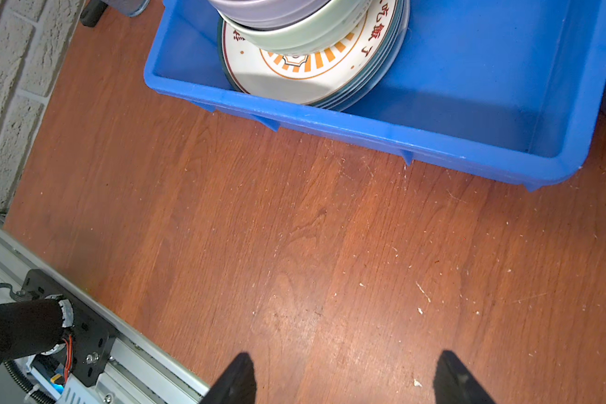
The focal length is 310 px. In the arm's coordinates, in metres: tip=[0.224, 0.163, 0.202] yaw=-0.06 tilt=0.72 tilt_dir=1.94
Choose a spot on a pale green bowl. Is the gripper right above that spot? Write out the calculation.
Pale green bowl: at (335, 23)
Spot straight below the gripper: (417, 289)
Offset right in the picture: about -0.045 m
Offset up in the picture: about 0.202 m
Picture right, in the arm's axes = (cos(yaw), sin(yaw)) = (cos(-0.06), sin(-0.06)) = (0.998, -0.060)
Picture up, in the arm's axes = (-sin(yaw), cos(yaw)) = (0.060, 0.998)
Move = offset right * picture right + offset up * picture up = -0.045 * (0.998, -0.060) + 0.202 * (0.060, 0.998) = (-0.033, 0.204) m
New position = tip + move = (0.224, 0.163) + (-0.033, 0.204) = (0.191, 0.367) m
Length of the move = sqrt((-0.033)^2 + 0.204^2) = 0.207 m
Lined up (within 0.02 m)? 0.207 >= 0.02, so no
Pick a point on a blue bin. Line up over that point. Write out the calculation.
Blue bin: at (398, 137)
Spot straight below the gripper: (417, 289)
Offset right in the picture: about 0.004 m
Offset up in the picture: about 0.100 m
Picture right, in the arm's axes = (cos(yaw), sin(yaw)) = (cos(-0.06), sin(-0.06)) = (0.998, -0.060)
Picture up, in the arm's axes = (-sin(yaw), cos(yaw)) = (0.060, 0.998)
Move = offset right * picture right + offset up * picture up = 0.004 * (0.998, -0.060) + 0.100 * (0.060, 0.998) = (0.010, 0.100) m
New position = tip + move = (0.224, 0.163) + (0.010, 0.100) = (0.234, 0.263) m
Length of the move = sqrt(0.010^2 + 0.100^2) = 0.100 m
Lined up before moving (within 0.02 m)? 0.100 >= 0.02, so no
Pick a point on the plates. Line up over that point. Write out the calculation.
Plates: at (302, 74)
Spot straight below the gripper: (417, 289)
Offset right in the picture: about -0.100 m
Offset up in the picture: about 0.196 m
Picture right, in the arm's axes = (cos(yaw), sin(yaw)) = (cos(-0.06), sin(-0.06)) = (0.998, -0.060)
Picture up, in the arm's axes = (-sin(yaw), cos(yaw)) = (0.060, 0.998)
Move = offset right * picture right + offset up * picture up = -0.100 * (0.998, -0.060) + 0.196 * (0.060, 0.998) = (-0.088, 0.202) m
New position = tip + move = (0.224, 0.163) + (-0.088, 0.202) = (0.136, 0.365) m
Length of the move = sqrt((-0.088)^2 + 0.202^2) = 0.220 m
Lined up before moving (within 0.02 m)? 0.220 >= 0.02, so no
